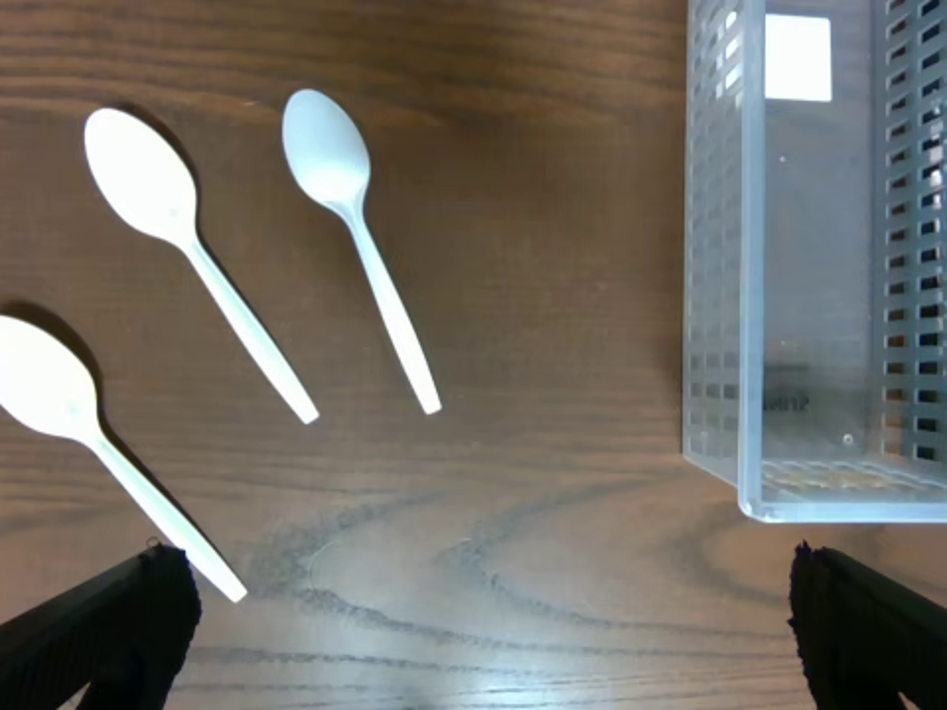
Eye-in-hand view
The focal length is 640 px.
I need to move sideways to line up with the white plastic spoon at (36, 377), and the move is 0.201 m to the left.
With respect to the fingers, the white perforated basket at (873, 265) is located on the right.
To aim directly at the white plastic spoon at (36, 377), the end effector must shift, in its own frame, down.
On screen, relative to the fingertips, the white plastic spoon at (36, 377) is higher.
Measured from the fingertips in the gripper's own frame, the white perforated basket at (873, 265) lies 0.204 m to the right, 0.032 m down and 0.252 m forward.
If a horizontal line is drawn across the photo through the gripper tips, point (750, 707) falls below it.
